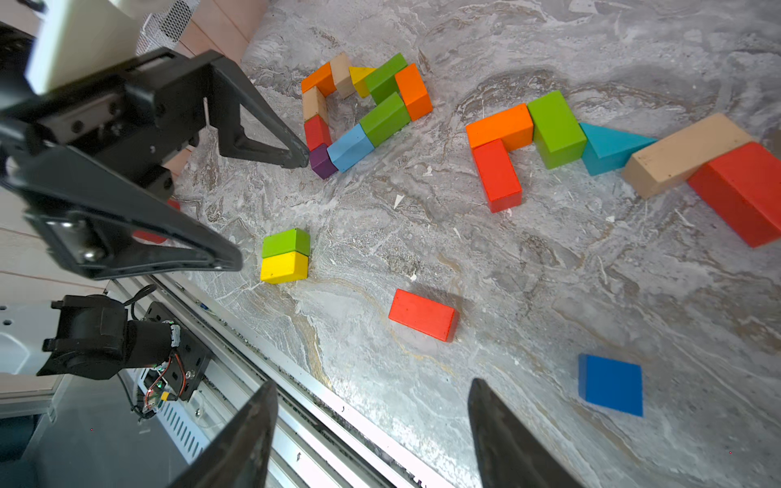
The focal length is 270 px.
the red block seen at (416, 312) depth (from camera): 26.1 cm.
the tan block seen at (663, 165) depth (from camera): 21.2 cm.
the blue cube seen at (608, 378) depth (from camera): 18.9 cm.
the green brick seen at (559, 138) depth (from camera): 25.2 cm.
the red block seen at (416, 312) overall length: 6.3 cm.
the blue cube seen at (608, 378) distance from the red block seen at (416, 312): 14.5 cm.
